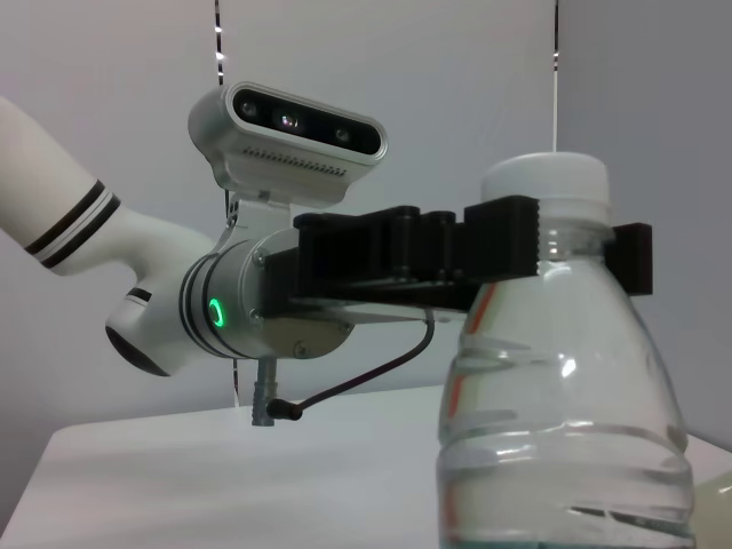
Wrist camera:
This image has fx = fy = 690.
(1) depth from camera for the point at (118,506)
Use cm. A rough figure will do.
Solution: About 54 centimetres
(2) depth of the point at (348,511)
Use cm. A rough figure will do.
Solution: About 52 centimetres
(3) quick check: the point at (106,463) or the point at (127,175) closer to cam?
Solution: The point at (106,463)
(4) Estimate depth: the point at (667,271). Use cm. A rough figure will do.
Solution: About 70 centimetres
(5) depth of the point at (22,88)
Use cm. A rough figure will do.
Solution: About 73 centimetres
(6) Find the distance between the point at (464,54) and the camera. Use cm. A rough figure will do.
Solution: About 83 centimetres
